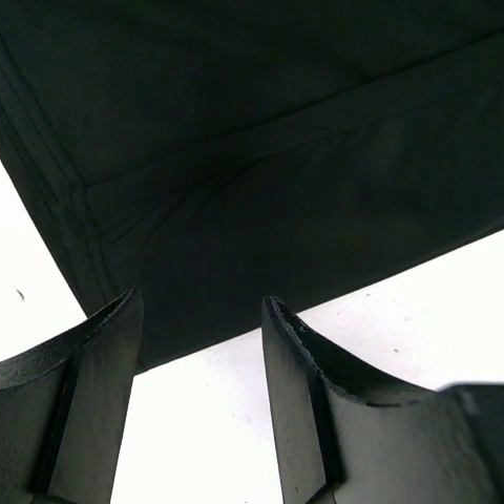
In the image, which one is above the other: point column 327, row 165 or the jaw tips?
point column 327, row 165
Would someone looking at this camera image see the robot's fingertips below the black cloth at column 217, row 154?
yes
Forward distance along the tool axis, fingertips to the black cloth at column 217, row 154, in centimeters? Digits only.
9.8
